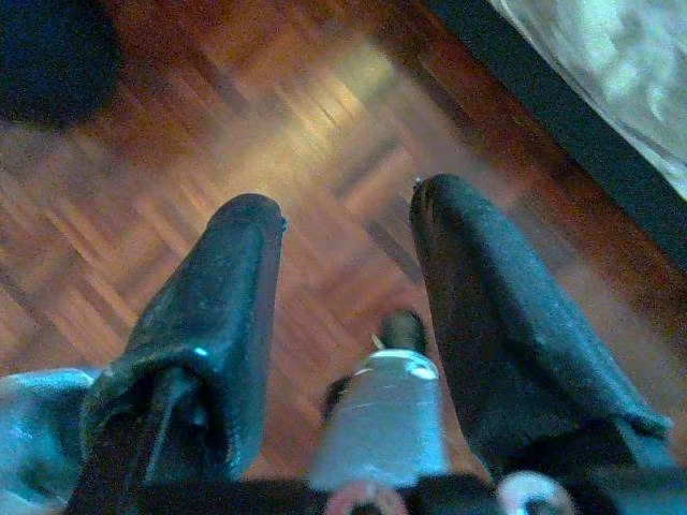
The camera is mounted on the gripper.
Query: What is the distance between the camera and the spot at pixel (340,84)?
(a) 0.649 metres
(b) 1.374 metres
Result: a
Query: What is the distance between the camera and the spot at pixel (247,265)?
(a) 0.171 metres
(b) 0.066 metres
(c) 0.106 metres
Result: b
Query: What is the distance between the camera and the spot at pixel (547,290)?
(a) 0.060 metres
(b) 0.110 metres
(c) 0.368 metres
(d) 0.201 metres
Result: a
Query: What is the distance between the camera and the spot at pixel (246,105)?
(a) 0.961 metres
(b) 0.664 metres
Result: b
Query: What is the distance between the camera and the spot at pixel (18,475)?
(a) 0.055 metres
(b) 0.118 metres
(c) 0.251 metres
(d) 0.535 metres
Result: c
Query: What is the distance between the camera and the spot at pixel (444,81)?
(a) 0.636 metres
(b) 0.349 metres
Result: a
